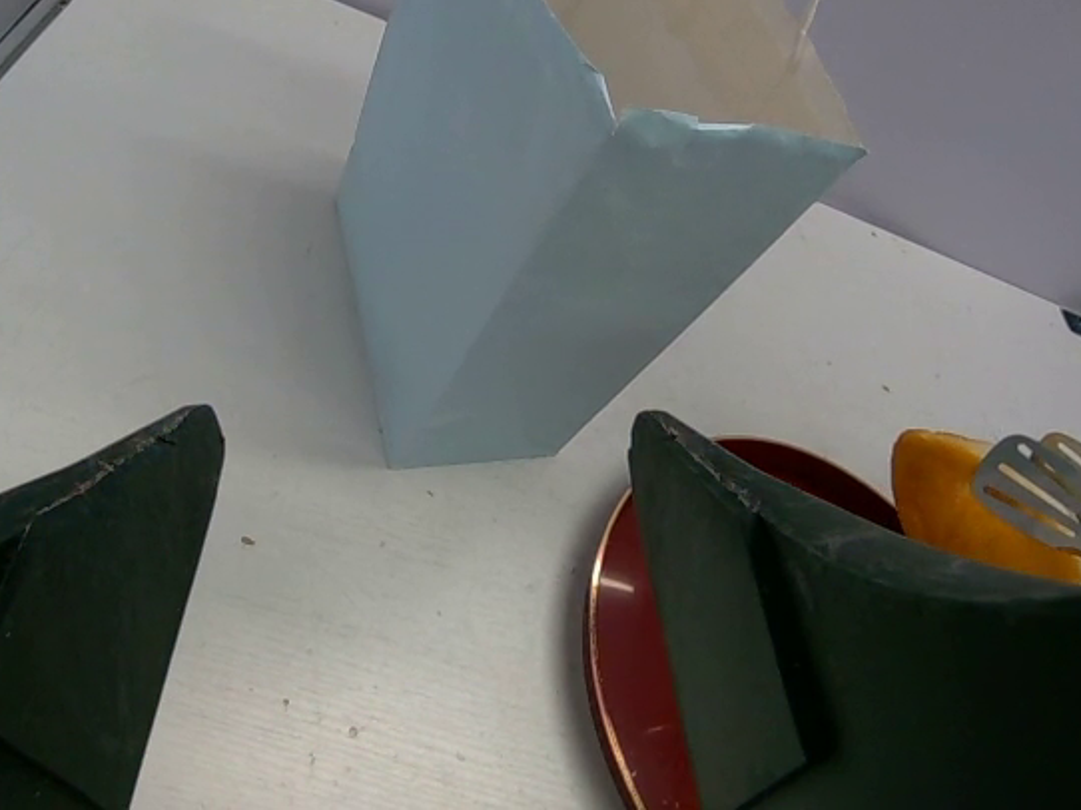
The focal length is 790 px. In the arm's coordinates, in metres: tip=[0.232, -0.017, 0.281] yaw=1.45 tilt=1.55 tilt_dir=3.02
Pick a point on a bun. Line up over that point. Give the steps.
Bun: pixel (932, 461)
Going straight down, the gripper lands at: (225, 721)
Offset right in the image: about 0.346 m
Offset up in the image: about 0.137 m
Image right, in the arm's axes = (cos(yaw), sin(yaw)) = (cos(1.45), sin(1.45)) = (0.121, 0.993)
Image up, in the arm's axes = (-sin(yaw), cos(yaw)) = (-0.993, 0.121)
Move = offset right * image right + offset up * image up = 0.346 * (0.121, 0.993) + 0.137 * (-0.993, 0.121) = (-0.094, 0.360) m
Target = tip + move = (0.232, -0.017) + (-0.094, 0.360) = (0.138, 0.343) m
Length of the move = sqrt((-0.094)^2 + 0.360^2) = 0.372 m
Already lined up (within 0.02 m)? 0.372 >= 0.02, so no
